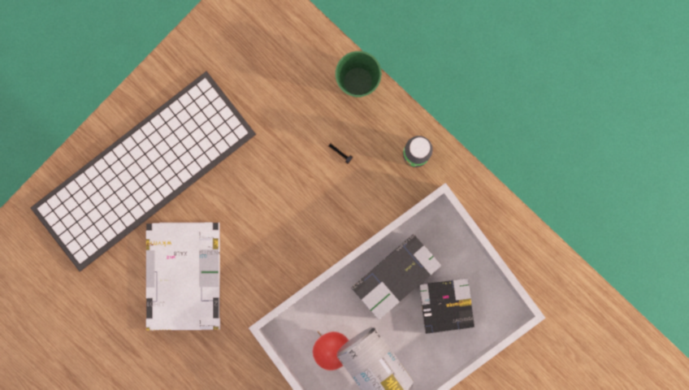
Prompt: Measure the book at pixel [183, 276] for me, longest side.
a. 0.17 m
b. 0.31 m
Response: a

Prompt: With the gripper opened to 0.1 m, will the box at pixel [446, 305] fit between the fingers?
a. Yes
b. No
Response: a

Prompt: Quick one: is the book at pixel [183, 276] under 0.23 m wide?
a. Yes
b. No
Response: a

